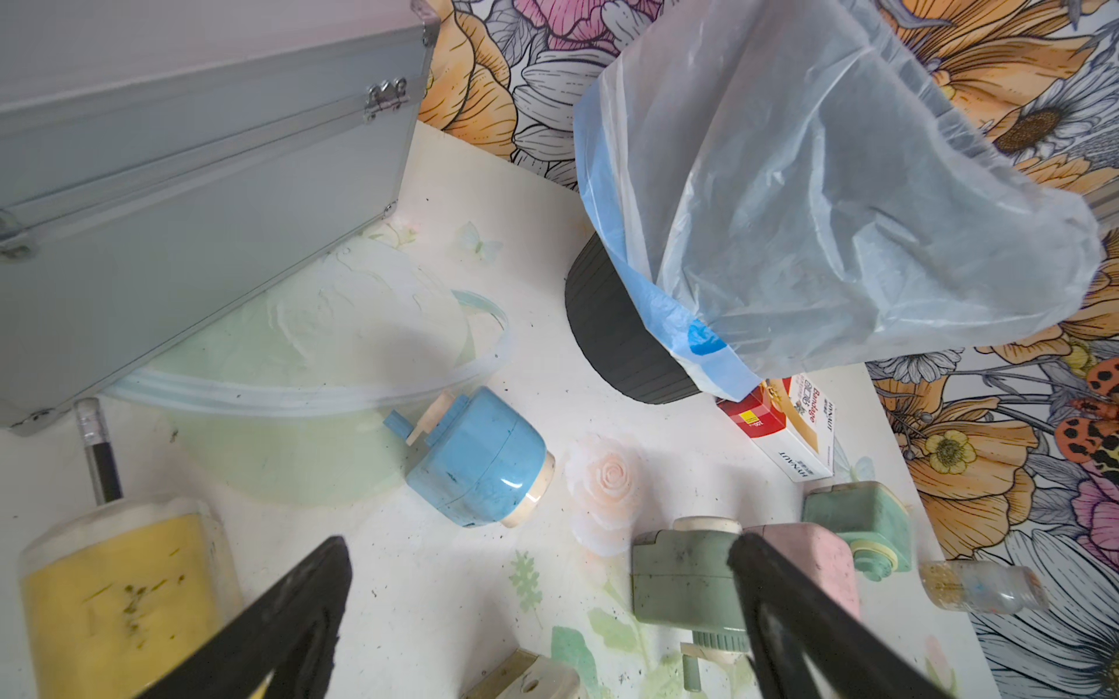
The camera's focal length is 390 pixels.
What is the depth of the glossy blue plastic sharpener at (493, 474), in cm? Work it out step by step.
Actual size ≈ 7.9 cm
Edge pixels: (423, 415), (533, 508)
Size in pixels = √((533 - 423)² + (508 - 415)²) = 144 px
Distance = focal length · actual size / size in pixels = 390 · 7.9 / 144 = 21.4 cm
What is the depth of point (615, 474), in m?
0.349
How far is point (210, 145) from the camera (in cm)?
16.6
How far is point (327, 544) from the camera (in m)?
0.089
